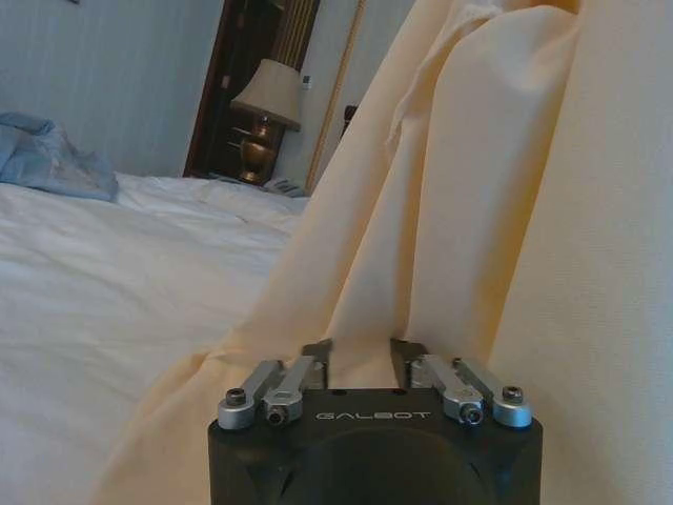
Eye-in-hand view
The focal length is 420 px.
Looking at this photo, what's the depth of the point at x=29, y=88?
104.0in
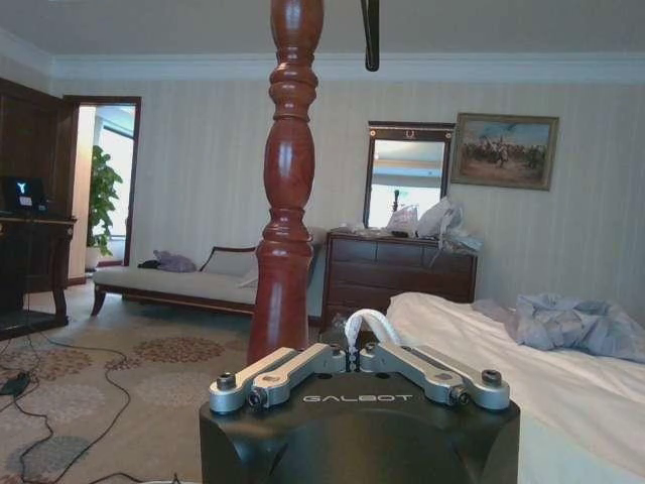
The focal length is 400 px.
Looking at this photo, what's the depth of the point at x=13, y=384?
72.8in
